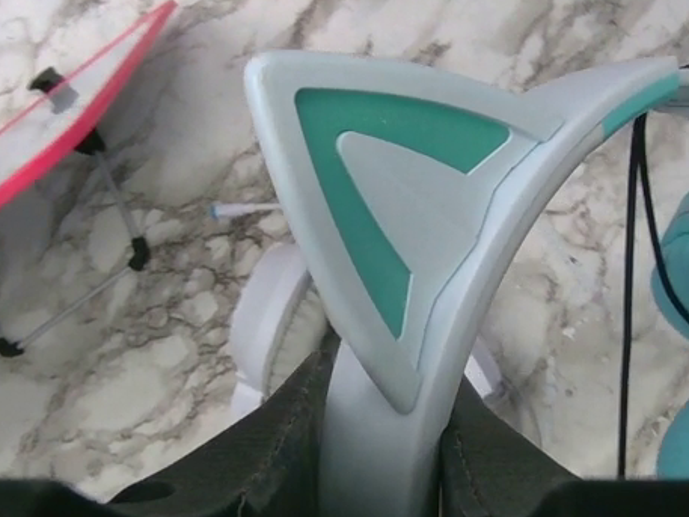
Is it the point at (682,163) or the point at (232,33) that's closer to the camera? -> point at (682,163)
the depth at the point at (35,12)? (Unit: m) -> 0.572
Is the point at (359,475) farther from the camera than the point at (110,143), or is it the other way around? -> point at (110,143)
What's the depth of the point at (379,285) in this frame? (Unit: m) -> 0.101
